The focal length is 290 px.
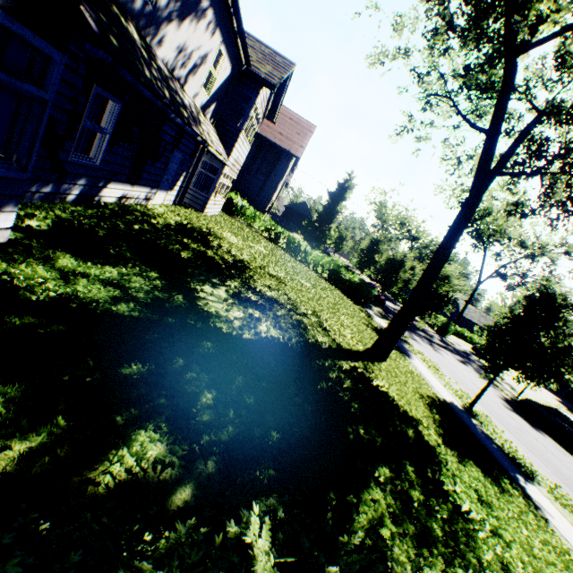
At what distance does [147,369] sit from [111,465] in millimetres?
1211

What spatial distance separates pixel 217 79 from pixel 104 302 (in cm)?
1053

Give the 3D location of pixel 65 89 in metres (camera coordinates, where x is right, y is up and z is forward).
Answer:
(-3.92, 3.49, 5.09)

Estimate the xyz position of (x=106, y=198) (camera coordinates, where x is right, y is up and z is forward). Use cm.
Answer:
(-498, 245, 795)

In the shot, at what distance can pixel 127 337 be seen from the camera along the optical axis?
3.69 meters

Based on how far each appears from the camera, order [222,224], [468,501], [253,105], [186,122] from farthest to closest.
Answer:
[222,224] → [253,105] → [186,122] → [468,501]

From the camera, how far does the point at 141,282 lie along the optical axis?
5.15 m

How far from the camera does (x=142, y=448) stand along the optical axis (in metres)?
2.57

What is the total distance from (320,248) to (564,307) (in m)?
40.7

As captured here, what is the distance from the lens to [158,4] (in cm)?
615

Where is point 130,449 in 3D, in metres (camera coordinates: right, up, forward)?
(-1.36, -1.43, 2.50)

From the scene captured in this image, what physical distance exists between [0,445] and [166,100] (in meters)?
6.34

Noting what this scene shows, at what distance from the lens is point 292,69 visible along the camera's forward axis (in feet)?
46.6

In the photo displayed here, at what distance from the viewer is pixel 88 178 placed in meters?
6.82

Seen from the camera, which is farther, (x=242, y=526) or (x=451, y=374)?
(x=451, y=374)

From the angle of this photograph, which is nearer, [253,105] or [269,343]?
[269,343]

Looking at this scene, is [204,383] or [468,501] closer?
[204,383]

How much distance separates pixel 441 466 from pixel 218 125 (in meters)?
15.1

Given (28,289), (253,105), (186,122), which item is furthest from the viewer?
(253,105)

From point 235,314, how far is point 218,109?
10.4 m

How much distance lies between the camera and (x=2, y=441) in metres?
2.15

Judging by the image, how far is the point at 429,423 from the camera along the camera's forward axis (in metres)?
8.93

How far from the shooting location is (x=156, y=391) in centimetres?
313
